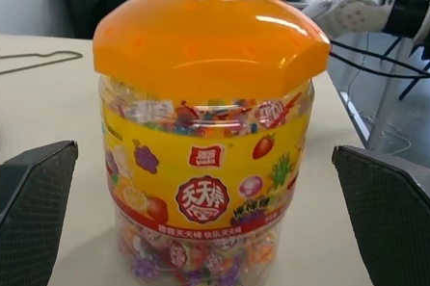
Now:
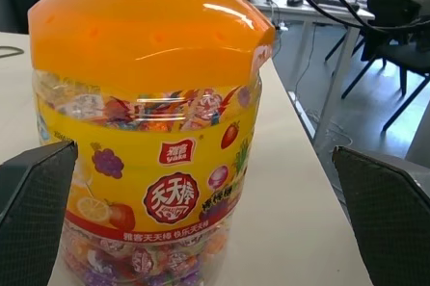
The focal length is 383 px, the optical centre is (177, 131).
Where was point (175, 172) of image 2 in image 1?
[205, 175]
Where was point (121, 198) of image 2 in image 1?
[157, 192]
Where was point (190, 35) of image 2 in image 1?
[216, 61]
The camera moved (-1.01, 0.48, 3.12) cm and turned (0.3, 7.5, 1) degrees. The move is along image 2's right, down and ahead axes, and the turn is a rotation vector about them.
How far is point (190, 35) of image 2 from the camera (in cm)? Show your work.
In image 1: (216, 61)
Lens distortion: small
Corrected for the turn = (216, 61) rotated by (-0.3, -7.5, -1) degrees = (165, 63)
Disparity in y = 63 − 35 = 28 px
Pixels from centre = 63 − 131 = -68 px
Depth = (focal length × move down − pixels from centre × move ahead) / disparity = (383 × 0.48 − (-68) × 3.12) / 28 = (183.84 − (-212.16)) / 28 = 396 / 28 = 14.1 cm
